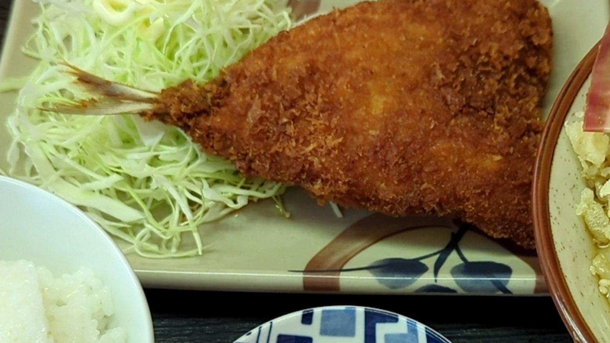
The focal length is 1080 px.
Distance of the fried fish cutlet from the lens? about 14.7in
